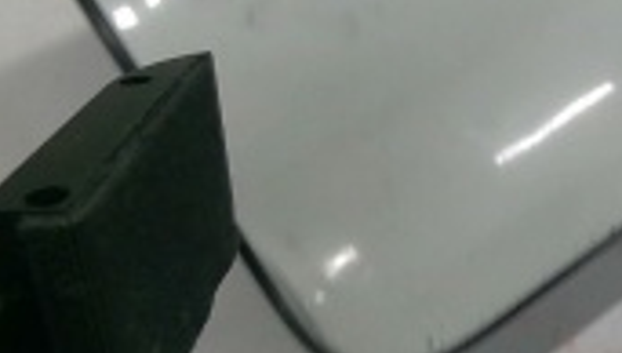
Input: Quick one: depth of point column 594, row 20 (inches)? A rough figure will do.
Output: 8
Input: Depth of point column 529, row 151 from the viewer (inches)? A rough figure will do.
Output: 8
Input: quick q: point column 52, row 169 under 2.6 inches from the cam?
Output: No.
